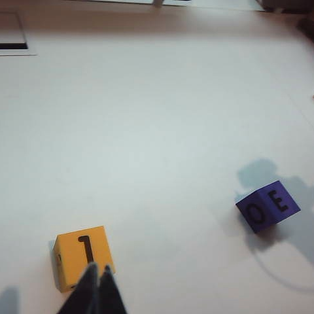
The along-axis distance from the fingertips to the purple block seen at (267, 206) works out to 267 mm.
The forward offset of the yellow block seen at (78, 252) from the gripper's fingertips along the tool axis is 157 mm.
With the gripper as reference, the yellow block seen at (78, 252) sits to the left.
